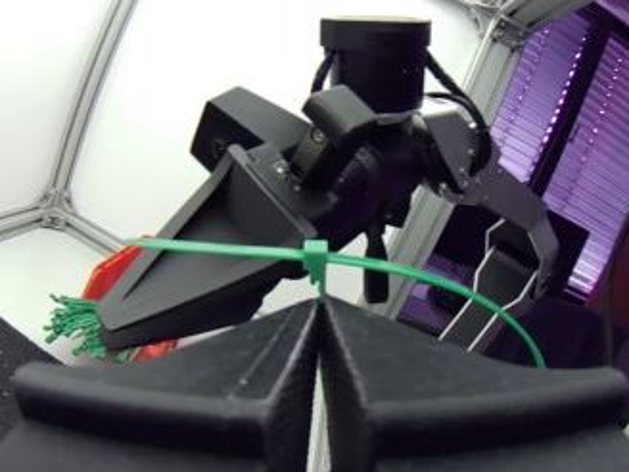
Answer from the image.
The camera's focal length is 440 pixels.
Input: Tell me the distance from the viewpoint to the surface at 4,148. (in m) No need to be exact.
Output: roughly 0.65 m
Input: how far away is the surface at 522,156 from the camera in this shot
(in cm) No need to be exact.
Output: roughly 243 cm
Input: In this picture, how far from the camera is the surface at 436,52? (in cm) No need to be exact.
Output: roughly 74 cm
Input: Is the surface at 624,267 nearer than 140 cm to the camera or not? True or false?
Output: false
